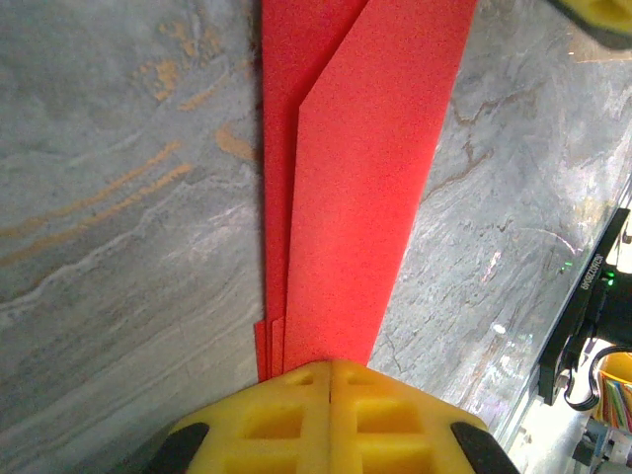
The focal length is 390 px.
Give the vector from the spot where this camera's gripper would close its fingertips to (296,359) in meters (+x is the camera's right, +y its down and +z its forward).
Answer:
(-0.007, -0.009, -0.009)

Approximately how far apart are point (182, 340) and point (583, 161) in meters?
0.25

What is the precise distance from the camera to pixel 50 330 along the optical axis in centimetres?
5.0

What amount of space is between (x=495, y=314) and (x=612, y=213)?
0.27 meters

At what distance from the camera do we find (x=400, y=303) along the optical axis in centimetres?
11.3

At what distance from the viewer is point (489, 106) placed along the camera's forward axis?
122mm

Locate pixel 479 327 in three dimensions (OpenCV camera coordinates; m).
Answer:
(0.069, 0.039, 0.167)

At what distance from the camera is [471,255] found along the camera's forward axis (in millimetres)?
142

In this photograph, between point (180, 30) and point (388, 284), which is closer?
point (180, 30)

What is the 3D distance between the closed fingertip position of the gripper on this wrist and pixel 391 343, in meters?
0.03

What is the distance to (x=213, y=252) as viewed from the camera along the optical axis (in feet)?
0.21

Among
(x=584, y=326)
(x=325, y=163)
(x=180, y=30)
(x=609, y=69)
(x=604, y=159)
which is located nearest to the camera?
(x=180, y=30)

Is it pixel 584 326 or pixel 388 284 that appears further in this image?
pixel 584 326

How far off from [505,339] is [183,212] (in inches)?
7.62

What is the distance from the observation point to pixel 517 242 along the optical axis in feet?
0.58

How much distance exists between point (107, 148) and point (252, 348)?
0.04m

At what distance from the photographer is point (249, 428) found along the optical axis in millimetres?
69

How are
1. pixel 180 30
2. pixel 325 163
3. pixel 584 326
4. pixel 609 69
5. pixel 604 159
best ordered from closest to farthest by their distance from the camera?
pixel 180 30 → pixel 325 163 → pixel 609 69 → pixel 604 159 → pixel 584 326

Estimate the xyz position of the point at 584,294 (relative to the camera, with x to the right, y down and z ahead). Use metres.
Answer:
(0.213, 0.046, 0.311)

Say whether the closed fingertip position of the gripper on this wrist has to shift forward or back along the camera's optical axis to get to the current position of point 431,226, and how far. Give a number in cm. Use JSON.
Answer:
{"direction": "forward", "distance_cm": 2.2}

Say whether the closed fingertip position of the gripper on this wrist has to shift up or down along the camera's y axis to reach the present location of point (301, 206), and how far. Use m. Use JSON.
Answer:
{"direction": "up", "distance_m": 0.041}

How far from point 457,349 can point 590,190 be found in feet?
0.60

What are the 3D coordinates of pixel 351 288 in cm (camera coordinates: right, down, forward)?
(0.7, 1.2, 9.1)

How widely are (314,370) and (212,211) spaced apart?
1.66 inches

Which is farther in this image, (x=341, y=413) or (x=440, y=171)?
(x=440, y=171)

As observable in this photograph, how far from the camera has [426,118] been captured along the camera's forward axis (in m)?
0.10

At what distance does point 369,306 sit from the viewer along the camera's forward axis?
0.322 ft
